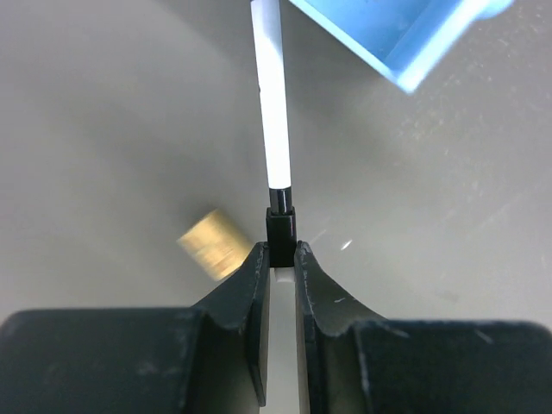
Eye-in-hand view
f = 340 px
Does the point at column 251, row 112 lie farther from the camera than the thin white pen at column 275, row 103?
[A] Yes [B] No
A
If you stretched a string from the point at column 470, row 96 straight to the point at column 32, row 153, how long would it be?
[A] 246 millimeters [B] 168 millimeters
A
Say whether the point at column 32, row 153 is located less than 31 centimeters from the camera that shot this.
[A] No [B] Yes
B
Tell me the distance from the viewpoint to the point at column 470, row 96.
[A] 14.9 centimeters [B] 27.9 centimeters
A
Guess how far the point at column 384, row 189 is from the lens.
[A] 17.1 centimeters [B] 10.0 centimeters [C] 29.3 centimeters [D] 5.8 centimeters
A
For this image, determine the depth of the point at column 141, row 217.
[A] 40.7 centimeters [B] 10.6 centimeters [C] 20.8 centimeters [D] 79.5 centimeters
C
